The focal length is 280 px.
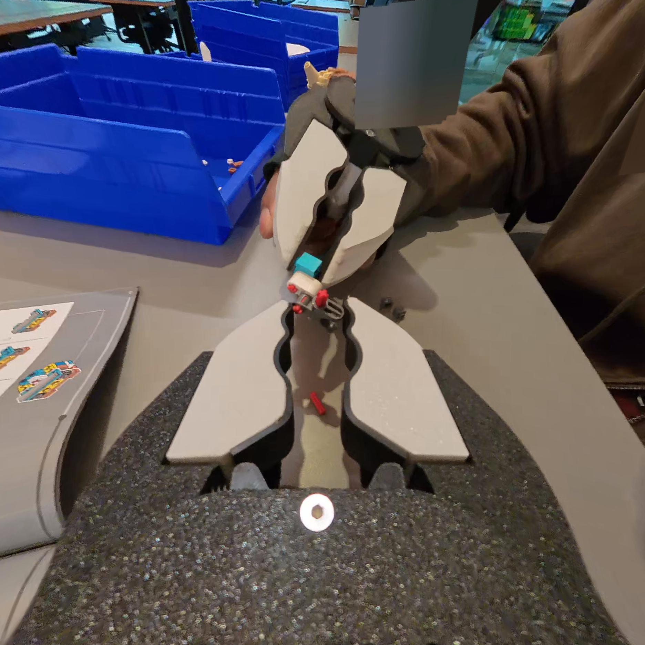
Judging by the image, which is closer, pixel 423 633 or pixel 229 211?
pixel 423 633

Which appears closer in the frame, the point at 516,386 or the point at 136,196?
the point at 516,386

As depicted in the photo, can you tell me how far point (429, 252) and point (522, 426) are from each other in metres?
0.180

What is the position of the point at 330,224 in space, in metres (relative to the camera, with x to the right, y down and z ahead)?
(0.006, -0.073, 0.205)

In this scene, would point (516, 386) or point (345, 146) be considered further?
point (516, 386)

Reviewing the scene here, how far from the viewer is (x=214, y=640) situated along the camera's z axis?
37 millimetres

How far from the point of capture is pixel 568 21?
0.246 metres

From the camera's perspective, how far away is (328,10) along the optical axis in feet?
10.343

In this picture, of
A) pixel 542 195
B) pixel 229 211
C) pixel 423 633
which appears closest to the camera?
pixel 423 633

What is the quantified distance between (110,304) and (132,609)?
0.238m

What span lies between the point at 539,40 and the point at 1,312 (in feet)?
21.162

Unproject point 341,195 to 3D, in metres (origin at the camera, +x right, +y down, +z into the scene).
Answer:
(0.013, -0.086, 0.187)

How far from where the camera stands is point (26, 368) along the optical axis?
170mm

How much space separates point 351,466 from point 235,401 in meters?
0.114

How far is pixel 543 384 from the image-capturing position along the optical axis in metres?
0.202

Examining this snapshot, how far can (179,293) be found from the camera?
0.237 m

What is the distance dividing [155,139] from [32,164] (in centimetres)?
13.5

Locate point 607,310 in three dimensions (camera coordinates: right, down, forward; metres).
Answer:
(0.226, -0.010, 0.223)

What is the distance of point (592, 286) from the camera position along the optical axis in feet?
0.763

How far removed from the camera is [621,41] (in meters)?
0.219

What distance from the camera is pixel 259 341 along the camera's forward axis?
0.098 metres

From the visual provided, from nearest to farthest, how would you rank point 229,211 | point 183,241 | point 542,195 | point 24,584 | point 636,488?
point 24,584, point 636,488, point 229,211, point 183,241, point 542,195

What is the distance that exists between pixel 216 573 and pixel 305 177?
0.150m
